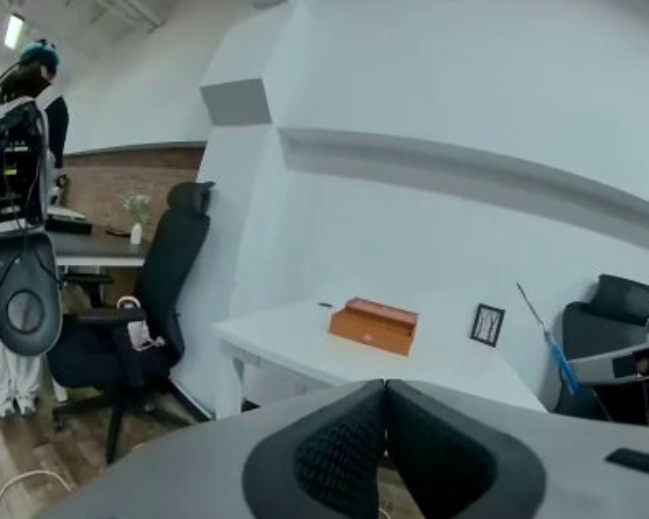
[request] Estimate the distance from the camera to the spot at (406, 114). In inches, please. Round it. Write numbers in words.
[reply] thirty-five inches
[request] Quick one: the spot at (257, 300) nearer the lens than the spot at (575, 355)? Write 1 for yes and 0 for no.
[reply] 0
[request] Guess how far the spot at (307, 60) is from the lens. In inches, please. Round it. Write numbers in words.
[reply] forty-four inches
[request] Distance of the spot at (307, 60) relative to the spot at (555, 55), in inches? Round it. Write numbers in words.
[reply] forty-eight inches
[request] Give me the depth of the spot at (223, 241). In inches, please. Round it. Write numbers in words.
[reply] forty-seven inches
